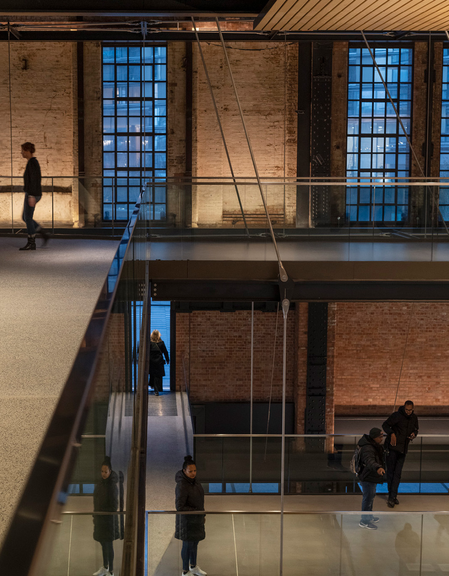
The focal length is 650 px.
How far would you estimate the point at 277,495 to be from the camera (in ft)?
34.3

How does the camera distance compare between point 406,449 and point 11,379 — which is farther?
point 406,449

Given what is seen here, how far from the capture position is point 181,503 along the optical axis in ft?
23.4

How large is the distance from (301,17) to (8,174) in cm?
917

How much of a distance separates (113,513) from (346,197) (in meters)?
9.10

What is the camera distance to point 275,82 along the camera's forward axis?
1492 centimetres

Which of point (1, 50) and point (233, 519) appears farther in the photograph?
point (1, 50)

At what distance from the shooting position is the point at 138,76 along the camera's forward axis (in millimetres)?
15102

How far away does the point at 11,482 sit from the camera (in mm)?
2230

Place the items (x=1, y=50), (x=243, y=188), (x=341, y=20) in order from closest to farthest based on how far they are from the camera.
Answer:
(x=341, y=20)
(x=243, y=188)
(x=1, y=50)

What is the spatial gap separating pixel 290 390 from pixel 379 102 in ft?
23.5

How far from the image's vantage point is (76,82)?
14.8 meters

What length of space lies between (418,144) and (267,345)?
5924mm

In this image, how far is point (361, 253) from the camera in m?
9.80

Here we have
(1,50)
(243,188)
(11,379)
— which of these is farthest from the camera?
(1,50)

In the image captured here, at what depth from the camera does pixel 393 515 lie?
258 inches

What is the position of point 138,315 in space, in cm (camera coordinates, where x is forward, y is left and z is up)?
(524, 69, -22)

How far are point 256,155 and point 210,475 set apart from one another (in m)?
7.61

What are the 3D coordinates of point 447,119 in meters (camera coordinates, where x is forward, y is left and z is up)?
(15.61, -5.33, 4.01)

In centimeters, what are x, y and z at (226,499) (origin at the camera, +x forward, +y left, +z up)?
(1016, -4, -329)

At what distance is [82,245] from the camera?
10516 millimetres

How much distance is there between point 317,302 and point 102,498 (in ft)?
44.0
